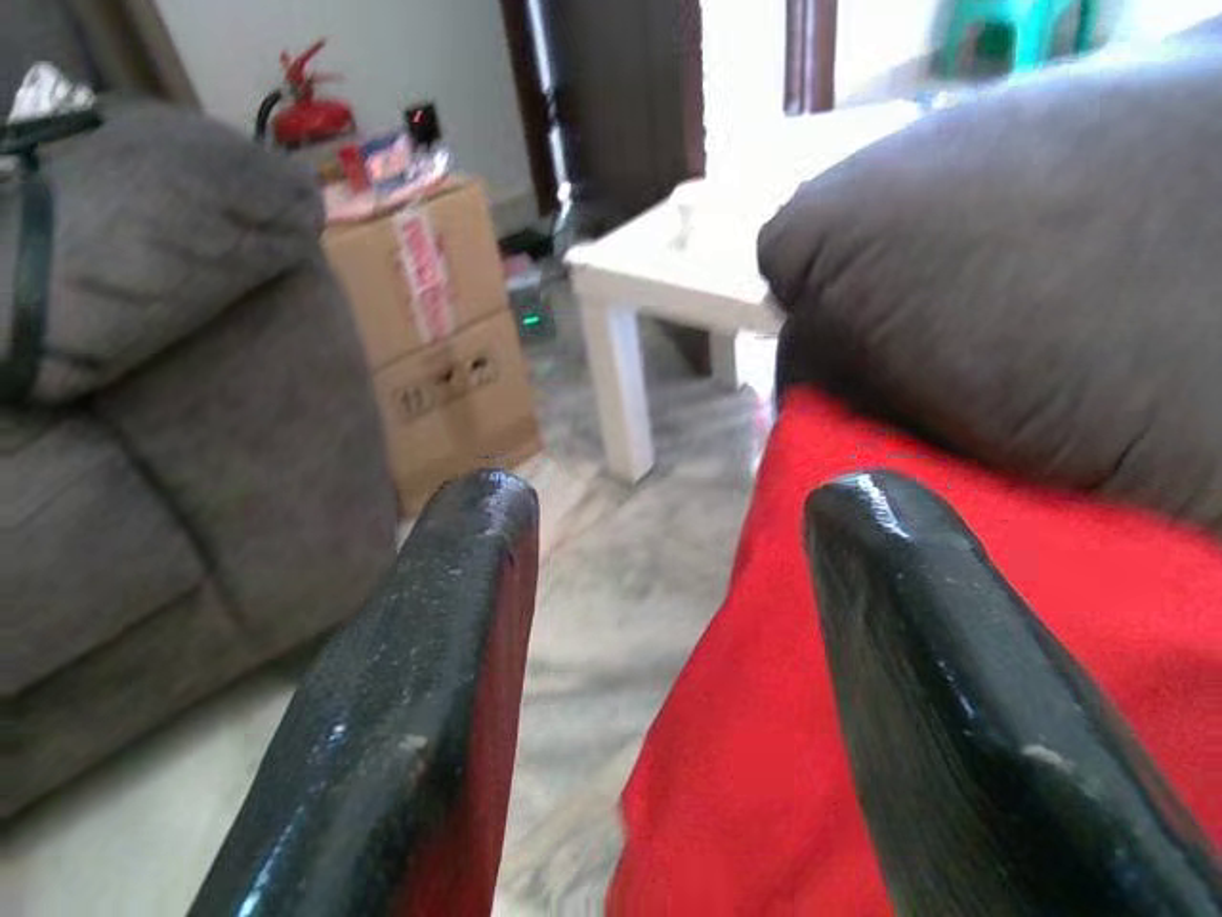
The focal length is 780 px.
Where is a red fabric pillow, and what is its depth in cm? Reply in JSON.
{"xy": [745, 822], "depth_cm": 38.1}
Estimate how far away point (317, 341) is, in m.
0.718
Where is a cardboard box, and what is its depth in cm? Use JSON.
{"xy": [417, 268], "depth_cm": 93.5}
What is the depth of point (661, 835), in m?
0.424
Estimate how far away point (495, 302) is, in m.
1.023
